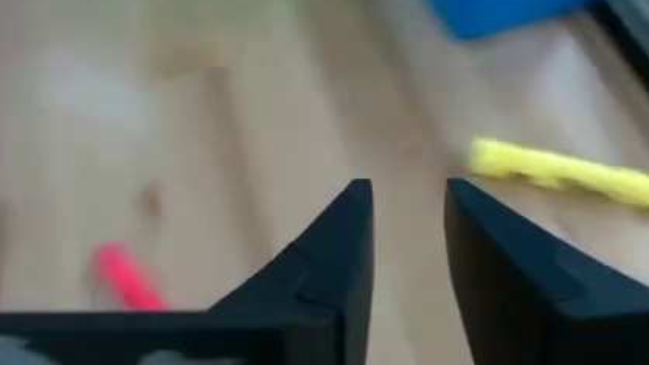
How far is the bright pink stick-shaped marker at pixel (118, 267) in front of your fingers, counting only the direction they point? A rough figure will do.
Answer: 8 cm.
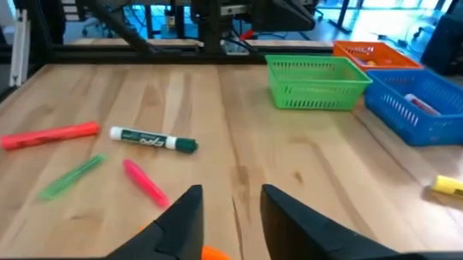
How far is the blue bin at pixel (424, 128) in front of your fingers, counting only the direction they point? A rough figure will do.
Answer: 26 cm.
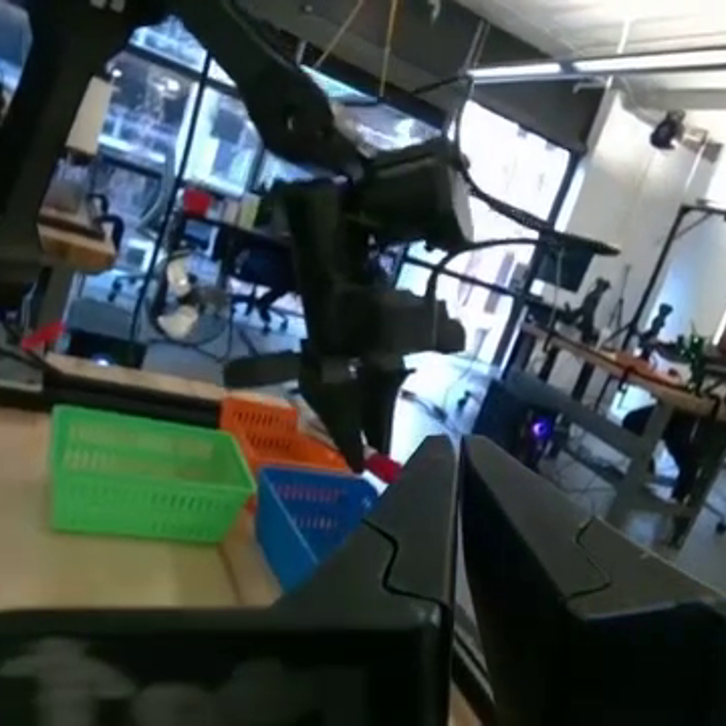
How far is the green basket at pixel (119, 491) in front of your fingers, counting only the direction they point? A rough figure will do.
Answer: 31 cm.
